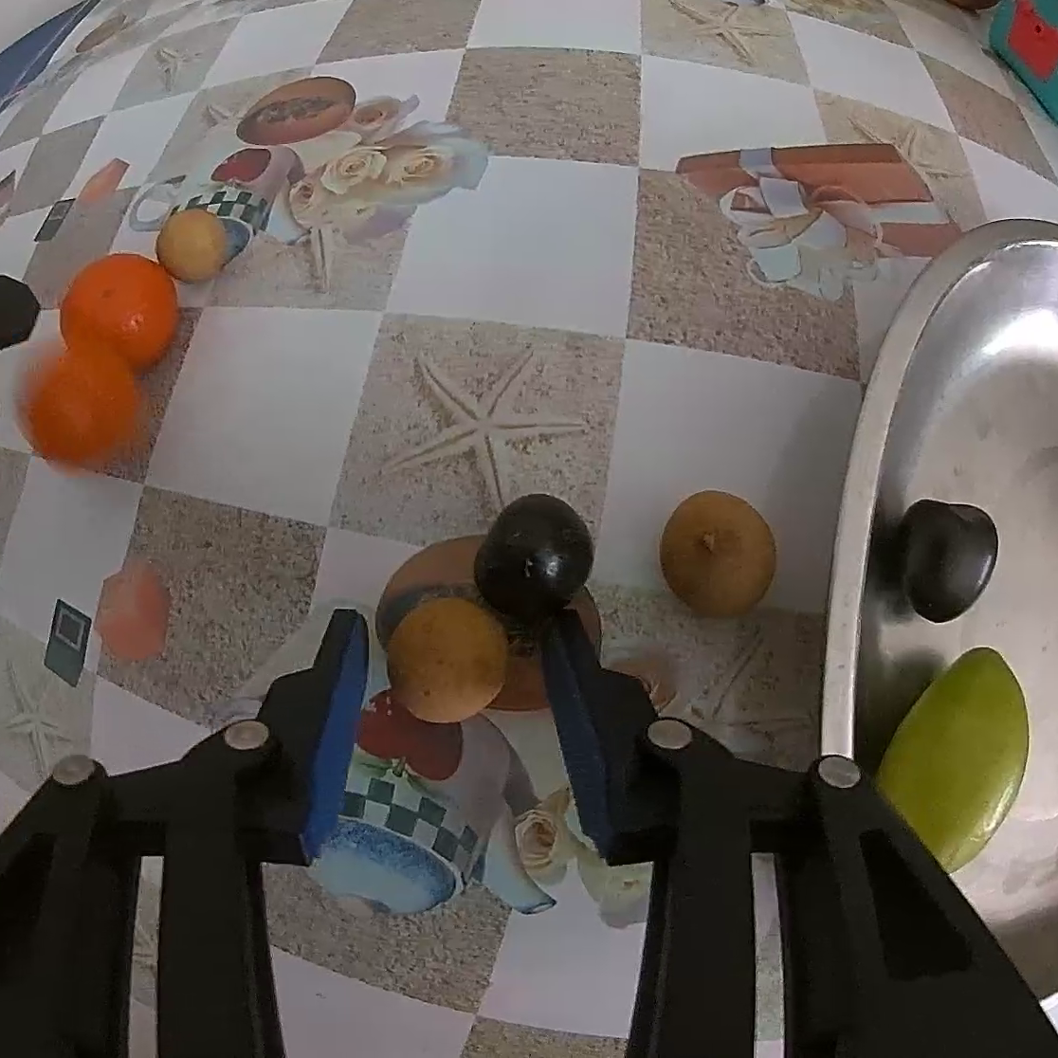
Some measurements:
Taking the small dark fruit at pixel (534, 559) as the reference point, is the round brown fruit at pixel (718, 555) to the right or to the left in the picture?
right

Is the 0.05 m opening of the gripper wide enough for the small dark fruit at pixel (534, 559)?
Yes.

